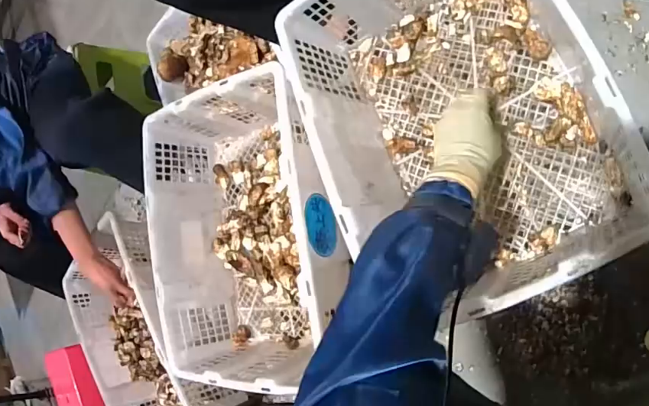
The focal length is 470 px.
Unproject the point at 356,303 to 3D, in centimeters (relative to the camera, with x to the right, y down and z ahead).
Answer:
(2.4, 8.1, 36.8)

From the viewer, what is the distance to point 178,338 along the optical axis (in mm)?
819

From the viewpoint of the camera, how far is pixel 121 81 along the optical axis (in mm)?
1249

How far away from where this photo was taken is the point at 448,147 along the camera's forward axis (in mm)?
523

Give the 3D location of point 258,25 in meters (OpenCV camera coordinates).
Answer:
(-0.100, -0.254, 0.642)

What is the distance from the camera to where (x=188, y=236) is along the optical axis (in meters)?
0.874

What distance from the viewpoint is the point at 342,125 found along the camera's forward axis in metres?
0.646

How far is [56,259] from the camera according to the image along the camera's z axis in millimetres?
1086

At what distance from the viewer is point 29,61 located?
3.013ft

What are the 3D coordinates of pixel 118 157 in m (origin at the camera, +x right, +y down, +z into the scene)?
(-0.390, -0.072, 0.820)

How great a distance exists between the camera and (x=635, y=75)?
25.28 inches

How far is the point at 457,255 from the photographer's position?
0.443m
